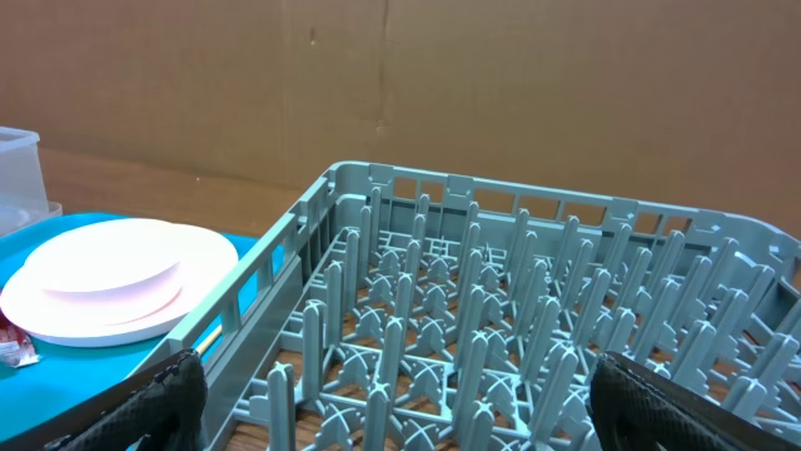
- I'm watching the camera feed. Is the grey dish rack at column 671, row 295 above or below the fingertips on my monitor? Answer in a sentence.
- In the photo, the grey dish rack at column 671, row 295 is above the fingertips.
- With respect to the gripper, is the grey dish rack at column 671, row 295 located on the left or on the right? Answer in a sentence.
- To reach the grey dish rack at column 671, row 295, the hand has to go right.
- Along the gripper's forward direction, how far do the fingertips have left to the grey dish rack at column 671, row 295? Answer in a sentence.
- In the pointing direction, the distance still to close between the jaws and the grey dish rack at column 671, row 295 is 19 centimetres.
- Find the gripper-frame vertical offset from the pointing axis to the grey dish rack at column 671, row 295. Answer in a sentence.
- The up/down offset of the grey dish rack at column 671, row 295 from the tool axis, in the gripper's frame, is 11 centimetres down.
